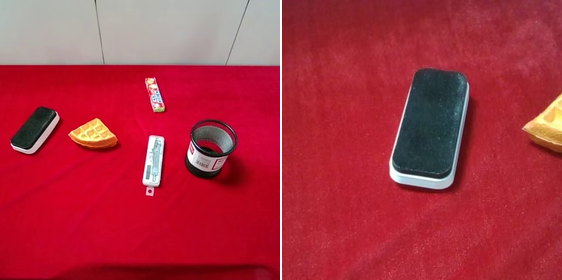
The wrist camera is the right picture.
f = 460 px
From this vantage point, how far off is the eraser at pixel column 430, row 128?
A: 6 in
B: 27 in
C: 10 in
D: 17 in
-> D: 17 in
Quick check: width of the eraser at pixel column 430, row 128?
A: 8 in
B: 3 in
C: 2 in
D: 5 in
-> C: 2 in
